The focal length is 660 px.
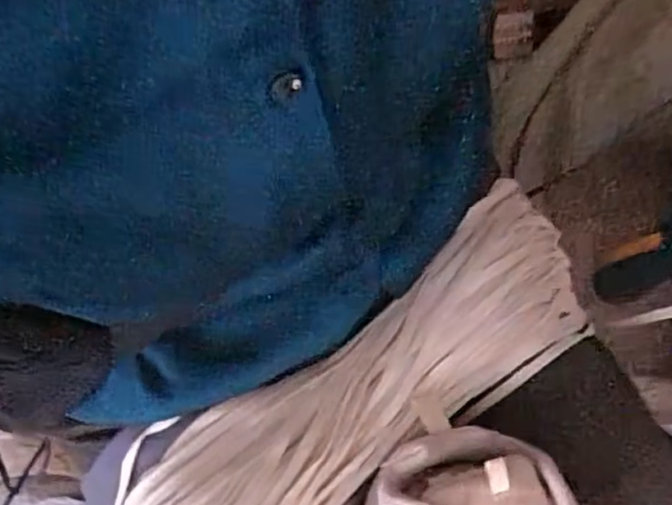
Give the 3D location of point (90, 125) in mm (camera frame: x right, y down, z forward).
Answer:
(-131, -65, 361)

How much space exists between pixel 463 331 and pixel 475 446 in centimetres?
7.7

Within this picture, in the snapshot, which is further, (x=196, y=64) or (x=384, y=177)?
(x=384, y=177)

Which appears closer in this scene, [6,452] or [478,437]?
[478,437]

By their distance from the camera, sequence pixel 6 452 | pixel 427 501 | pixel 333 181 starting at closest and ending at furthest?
pixel 427 501, pixel 333 181, pixel 6 452

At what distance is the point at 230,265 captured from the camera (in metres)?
0.404

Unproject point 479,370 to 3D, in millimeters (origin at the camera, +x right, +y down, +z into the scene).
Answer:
(98, 82, 446)

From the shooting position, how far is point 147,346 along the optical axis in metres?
0.378

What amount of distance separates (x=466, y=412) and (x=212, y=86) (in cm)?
26.3

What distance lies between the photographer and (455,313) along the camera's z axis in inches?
17.65

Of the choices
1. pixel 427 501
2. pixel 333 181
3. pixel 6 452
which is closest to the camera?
pixel 427 501

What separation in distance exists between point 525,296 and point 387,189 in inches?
4.82

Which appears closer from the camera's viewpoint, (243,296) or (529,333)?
(243,296)

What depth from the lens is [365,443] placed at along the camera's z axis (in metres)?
0.415

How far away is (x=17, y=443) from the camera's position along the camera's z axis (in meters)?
0.708

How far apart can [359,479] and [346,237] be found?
0.160 metres

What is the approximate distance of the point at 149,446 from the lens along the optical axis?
405 millimetres

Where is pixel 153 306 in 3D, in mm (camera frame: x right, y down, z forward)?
(-106, 33, 378)

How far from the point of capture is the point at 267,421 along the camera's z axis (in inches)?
16.14

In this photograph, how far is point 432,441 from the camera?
427mm

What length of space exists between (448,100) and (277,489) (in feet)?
0.886

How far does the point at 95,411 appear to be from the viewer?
38.9 cm

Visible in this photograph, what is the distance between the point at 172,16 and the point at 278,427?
9.66 inches
